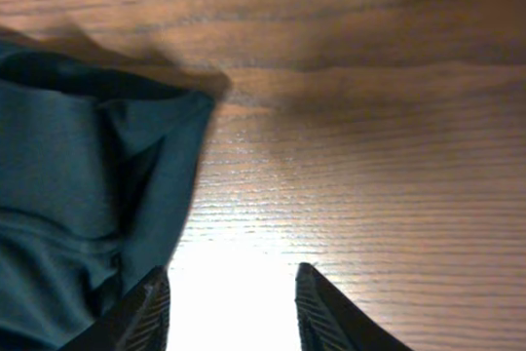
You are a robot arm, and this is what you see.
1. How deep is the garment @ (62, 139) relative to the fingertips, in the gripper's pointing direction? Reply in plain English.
The gripper's remaining advance to be level with the garment @ (62, 139) is 8.5 cm.
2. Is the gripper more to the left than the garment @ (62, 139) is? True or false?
false
